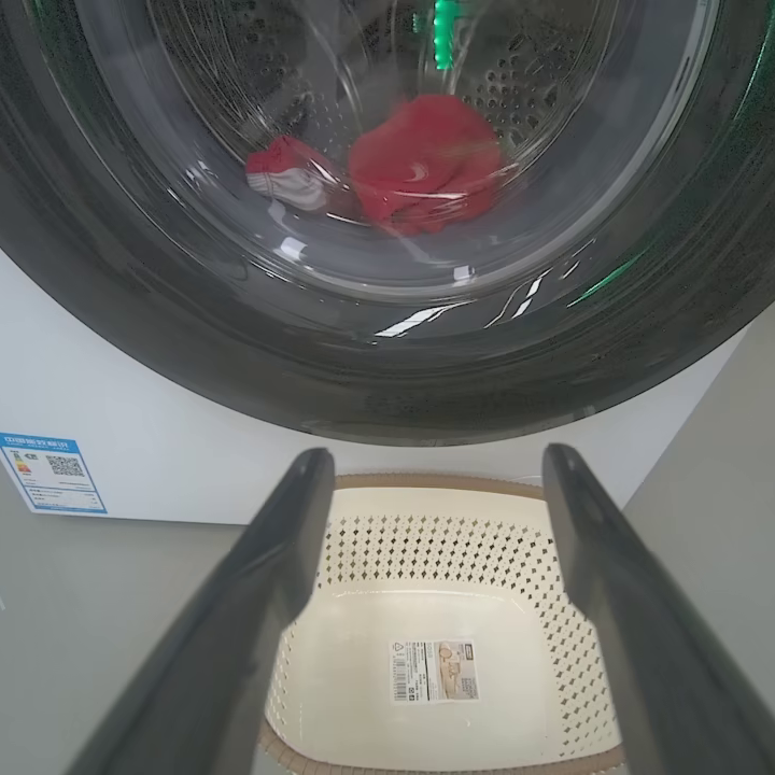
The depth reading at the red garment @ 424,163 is 39 centimeters.
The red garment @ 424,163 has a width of 11 centimeters.
